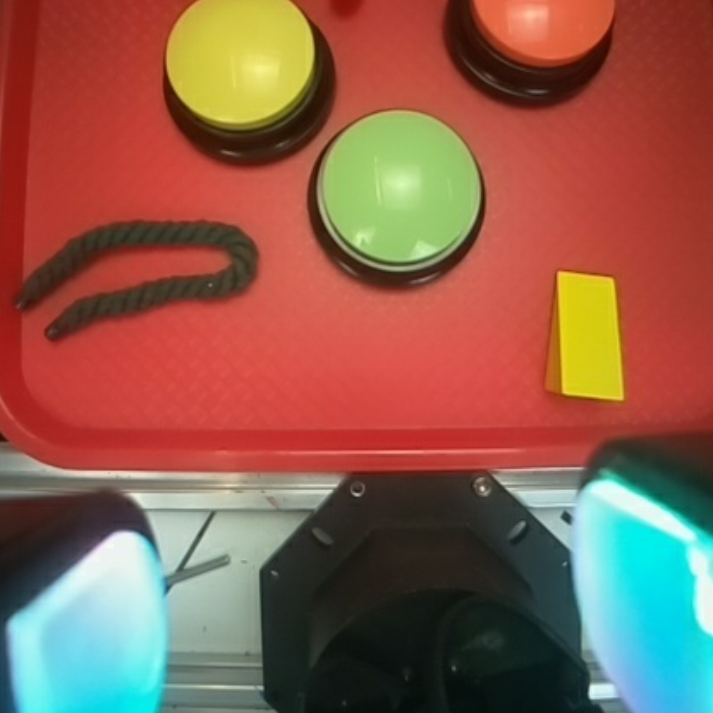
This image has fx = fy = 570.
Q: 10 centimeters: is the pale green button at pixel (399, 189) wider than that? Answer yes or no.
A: No.
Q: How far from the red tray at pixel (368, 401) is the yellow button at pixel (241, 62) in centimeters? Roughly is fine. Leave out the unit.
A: 17
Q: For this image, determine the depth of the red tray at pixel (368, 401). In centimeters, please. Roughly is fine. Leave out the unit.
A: 29
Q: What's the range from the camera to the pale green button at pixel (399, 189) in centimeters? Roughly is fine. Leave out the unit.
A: 26
